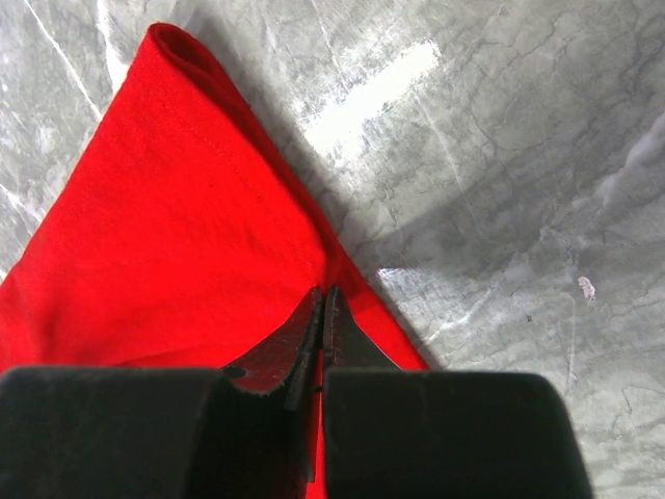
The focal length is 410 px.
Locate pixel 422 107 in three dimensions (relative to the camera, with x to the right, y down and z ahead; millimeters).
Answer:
(23, -40, 117)

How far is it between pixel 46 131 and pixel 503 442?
24.7 centimetres

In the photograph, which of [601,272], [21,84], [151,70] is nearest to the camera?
[601,272]

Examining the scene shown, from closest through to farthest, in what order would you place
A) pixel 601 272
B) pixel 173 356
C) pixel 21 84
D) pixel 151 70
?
pixel 601 272
pixel 151 70
pixel 21 84
pixel 173 356

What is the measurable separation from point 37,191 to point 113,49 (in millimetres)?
127

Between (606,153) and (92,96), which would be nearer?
(606,153)

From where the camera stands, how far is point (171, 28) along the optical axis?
0.133 metres

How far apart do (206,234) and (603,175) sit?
0.476 ft

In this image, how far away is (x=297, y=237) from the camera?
0.502 feet

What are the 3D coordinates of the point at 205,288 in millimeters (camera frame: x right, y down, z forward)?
(-65, 20, 196)

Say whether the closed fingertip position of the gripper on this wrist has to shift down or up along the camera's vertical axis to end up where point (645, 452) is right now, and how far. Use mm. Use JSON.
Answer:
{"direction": "down", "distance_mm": 54}

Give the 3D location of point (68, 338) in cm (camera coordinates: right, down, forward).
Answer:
(-19.3, 6.5, 28.7)

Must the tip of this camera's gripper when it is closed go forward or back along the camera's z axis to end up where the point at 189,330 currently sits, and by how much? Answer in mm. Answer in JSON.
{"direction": "forward", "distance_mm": 69}

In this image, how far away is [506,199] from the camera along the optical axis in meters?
0.119

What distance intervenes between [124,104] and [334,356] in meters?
0.133

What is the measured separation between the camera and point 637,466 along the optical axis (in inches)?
5.76

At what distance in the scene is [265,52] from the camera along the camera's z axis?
129 millimetres

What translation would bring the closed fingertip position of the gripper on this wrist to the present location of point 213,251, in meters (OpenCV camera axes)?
(-0.051, -0.017, 0.030)

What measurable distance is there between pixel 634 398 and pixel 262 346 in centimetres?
12.5

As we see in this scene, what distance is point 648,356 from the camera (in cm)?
12.4

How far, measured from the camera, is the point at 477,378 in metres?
0.033

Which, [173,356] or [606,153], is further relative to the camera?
[173,356]

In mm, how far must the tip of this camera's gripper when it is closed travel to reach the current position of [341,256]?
17

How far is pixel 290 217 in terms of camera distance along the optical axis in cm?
15.1

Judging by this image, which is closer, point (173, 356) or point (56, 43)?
point (56, 43)

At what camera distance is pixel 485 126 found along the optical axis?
0.367 feet

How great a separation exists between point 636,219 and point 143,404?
0.121 m
